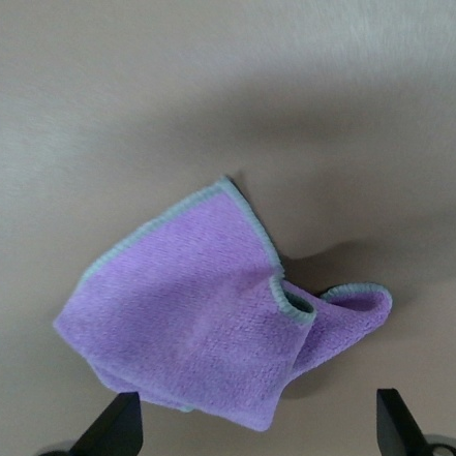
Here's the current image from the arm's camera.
am i left of the purple towel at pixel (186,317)
(yes/no) no
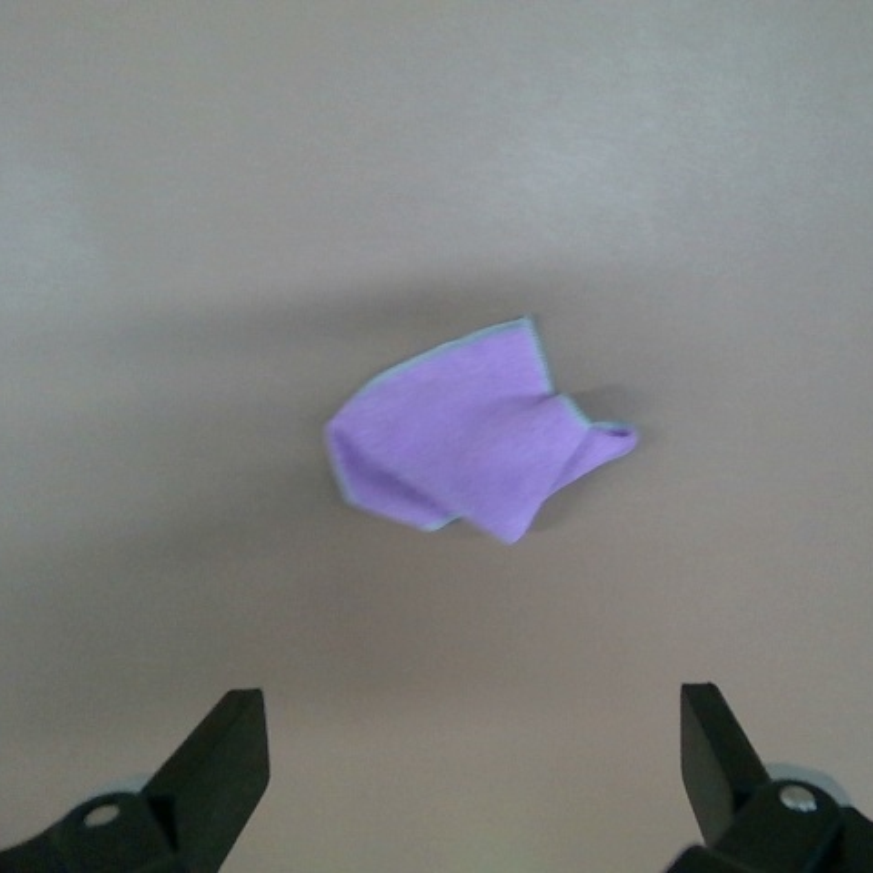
am i left of the purple towel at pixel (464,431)
(yes/no) no
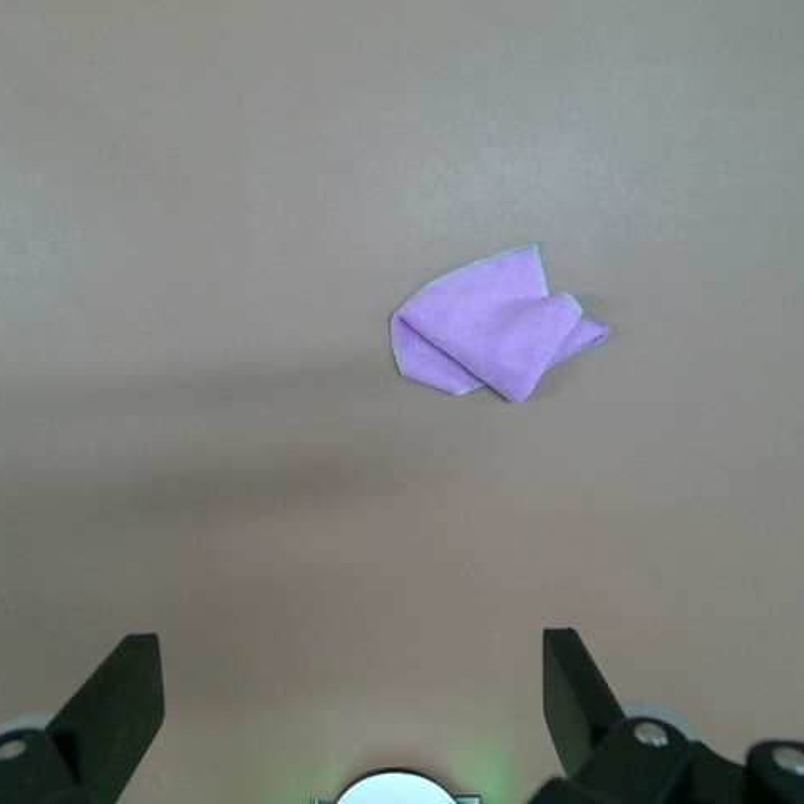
am i left of the purple towel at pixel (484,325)
(yes/no) yes
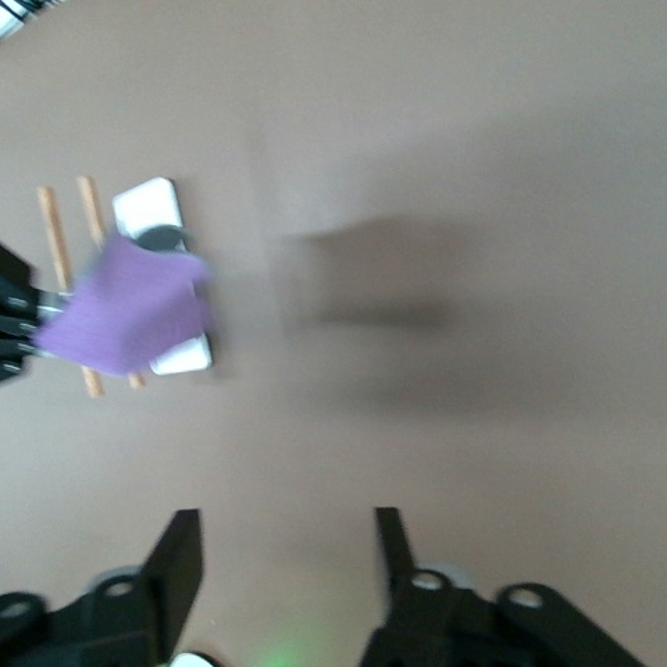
am i left of the purple towel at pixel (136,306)
(yes/no) no
